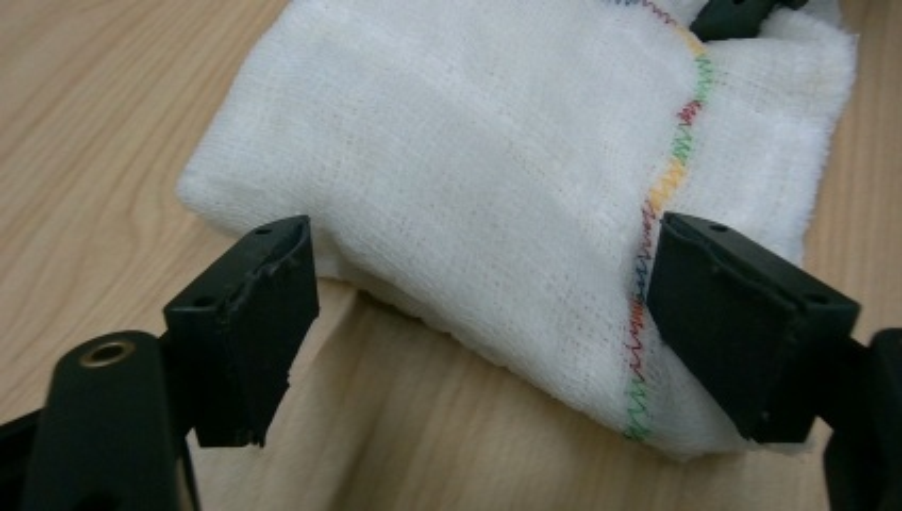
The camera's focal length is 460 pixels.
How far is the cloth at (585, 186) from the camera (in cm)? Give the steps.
Actual span ≈ 13.1 cm
Opposite edges: (232, 87), (800, 247)
Apparent span = √((800 − 232)² + (247 − 87)²) = 590 px
Distance from the camera = focal length × actual span ÷ apparent span = 460 × 13.1 ÷ 590 = 10.2 cm
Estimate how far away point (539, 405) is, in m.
0.101
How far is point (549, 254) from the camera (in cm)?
9.3
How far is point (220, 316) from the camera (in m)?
0.064
